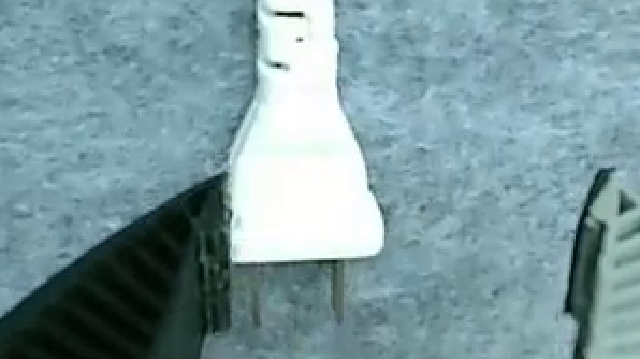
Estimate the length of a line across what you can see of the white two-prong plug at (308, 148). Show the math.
Real size: about 1.8 cm
Edge pixels: (230, 152), (359, 147)
Apparent size = sqrt((359 - 230)^2 + (152 - 147)^2) = 129 px
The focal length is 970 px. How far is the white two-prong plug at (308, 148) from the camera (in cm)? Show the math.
Depth = focal length * real size / apparent size = 970 * 1.8 / 129 = 13.5 cm
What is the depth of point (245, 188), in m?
0.13
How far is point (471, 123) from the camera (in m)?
0.14
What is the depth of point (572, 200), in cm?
15.1
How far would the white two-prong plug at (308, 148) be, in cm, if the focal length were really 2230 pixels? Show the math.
Depth = focal length * real size / apparent size = 2230 * 1.8 / 129 = 31.1 cm
